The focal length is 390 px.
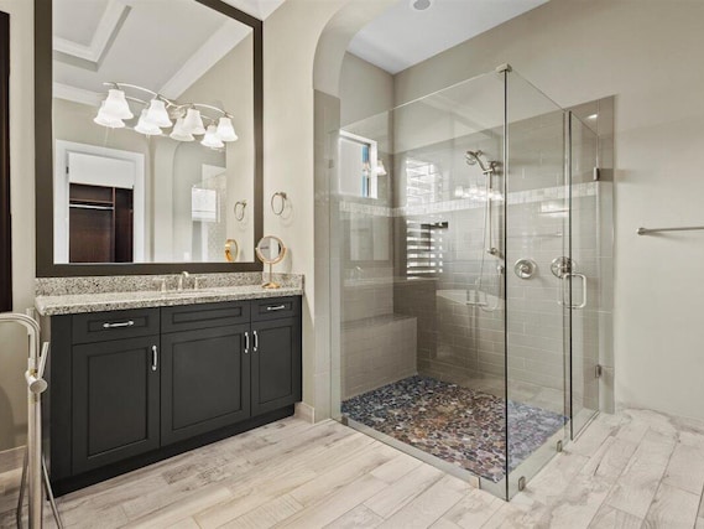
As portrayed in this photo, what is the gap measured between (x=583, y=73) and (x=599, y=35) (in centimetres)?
26

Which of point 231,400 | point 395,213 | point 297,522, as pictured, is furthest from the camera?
point 395,213

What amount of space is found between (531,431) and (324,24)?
9.10 ft

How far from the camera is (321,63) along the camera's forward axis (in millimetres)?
2700

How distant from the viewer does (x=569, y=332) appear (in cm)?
255

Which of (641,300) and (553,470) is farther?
(641,300)

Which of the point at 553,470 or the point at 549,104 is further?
the point at 549,104

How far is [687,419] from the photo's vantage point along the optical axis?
8.14 ft

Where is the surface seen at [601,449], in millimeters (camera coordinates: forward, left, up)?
(2214, -1427, -1053)

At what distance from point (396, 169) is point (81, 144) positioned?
6.80 feet

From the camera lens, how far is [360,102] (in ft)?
12.9

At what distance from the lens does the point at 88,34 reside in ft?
7.75

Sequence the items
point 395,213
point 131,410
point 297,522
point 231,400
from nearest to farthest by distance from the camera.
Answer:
point 297,522
point 131,410
point 231,400
point 395,213

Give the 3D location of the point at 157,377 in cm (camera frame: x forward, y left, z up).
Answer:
(208, 104, -60)

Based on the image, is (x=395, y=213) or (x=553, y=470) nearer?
(x=553, y=470)

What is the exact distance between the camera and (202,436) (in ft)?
7.55

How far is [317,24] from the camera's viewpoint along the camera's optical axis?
2.61 m

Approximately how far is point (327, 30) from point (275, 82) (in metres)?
0.61

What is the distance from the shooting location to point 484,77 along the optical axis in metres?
2.09

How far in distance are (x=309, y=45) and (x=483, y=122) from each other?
50.8 inches

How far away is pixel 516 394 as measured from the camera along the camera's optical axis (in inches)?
81.7

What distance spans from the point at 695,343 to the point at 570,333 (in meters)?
0.74

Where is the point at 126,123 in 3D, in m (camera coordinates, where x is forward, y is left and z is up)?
(2.54, 1.47, 0.92)
